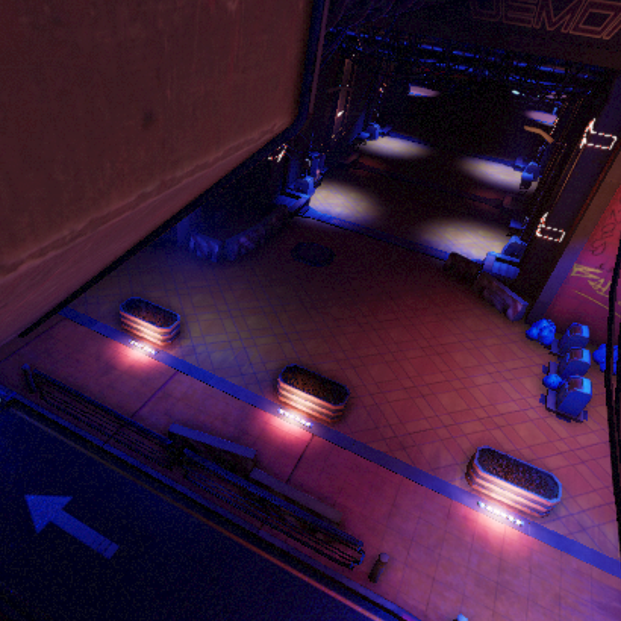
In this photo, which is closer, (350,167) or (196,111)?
(196,111)

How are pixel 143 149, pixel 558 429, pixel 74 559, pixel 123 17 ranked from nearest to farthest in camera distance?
pixel 123 17, pixel 143 149, pixel 74 559, pixel 558 429

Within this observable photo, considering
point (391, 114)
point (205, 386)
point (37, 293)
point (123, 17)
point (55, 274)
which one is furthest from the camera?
point (391, 114)

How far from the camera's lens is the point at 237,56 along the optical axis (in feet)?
7.16

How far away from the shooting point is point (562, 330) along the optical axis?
21.1 m

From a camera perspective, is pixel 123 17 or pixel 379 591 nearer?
pixel 123 17

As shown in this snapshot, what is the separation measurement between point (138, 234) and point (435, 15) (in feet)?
63.7

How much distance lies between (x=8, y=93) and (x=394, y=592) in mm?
12826

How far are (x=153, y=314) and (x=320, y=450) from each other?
7557 mm

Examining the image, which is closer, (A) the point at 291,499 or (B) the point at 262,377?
(A) the point at 291,499

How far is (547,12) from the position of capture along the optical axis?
17566 mm

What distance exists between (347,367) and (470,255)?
11593mm

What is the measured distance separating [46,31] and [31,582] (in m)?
12.6

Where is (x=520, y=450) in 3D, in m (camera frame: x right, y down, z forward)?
(6.39, 4.35, 15.69)

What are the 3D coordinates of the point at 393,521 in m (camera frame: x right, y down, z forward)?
(2.11, 5.57, 12.94)

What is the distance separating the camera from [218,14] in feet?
6.40

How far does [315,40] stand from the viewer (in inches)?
110

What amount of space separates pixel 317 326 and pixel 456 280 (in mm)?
8025

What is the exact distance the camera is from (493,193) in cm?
3287

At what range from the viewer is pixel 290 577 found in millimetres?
11455

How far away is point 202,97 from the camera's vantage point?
6.69ft

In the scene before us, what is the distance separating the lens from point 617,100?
1833 centimetres

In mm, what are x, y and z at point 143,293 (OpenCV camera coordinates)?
(-6777, -696, 18871)
